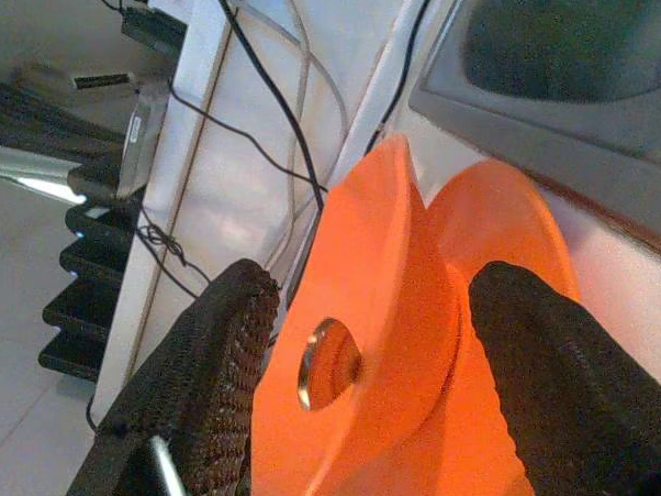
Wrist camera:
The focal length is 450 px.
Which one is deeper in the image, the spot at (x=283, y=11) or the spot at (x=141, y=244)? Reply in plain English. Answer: I'd go with the spot at (x=141, y=244).
